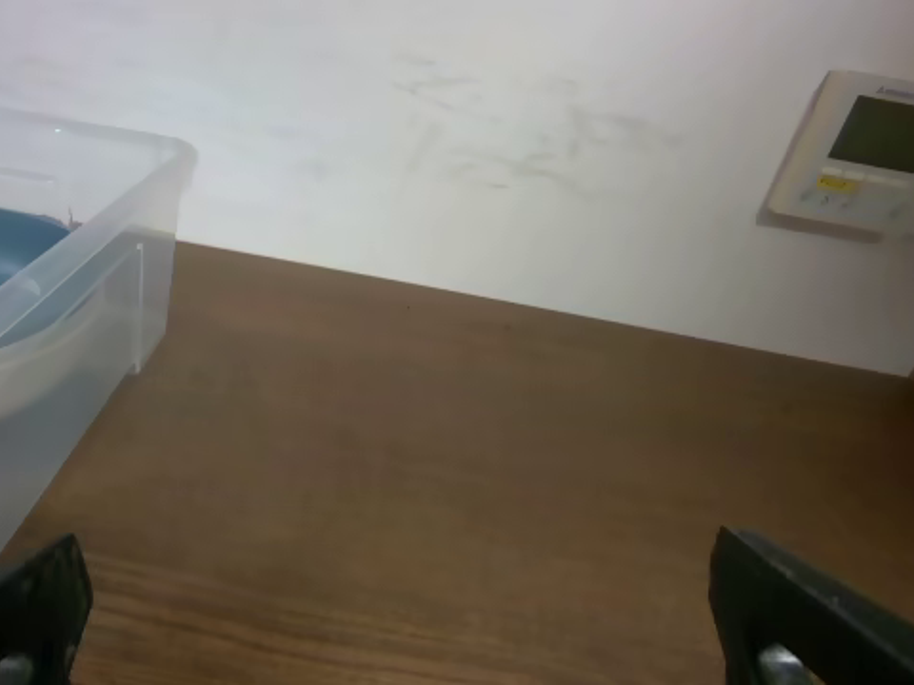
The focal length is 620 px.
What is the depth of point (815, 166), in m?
0.54
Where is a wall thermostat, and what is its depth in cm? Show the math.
Position in the image: (874, 155)
Edges: (858, 227), (888, 78)
Apparent size = √((888 - 858)² + (227 - 78)²) = 152 px
Actual size ≈ 12.6 cm
Depth = focal length · actual size / apparent size = 620 · 12.6 / 152 = 51.4 cm
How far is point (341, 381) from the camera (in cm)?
45.0
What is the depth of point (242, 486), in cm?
34.1
